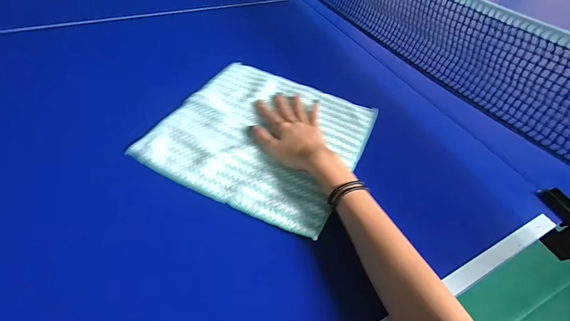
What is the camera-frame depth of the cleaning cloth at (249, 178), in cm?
47.1
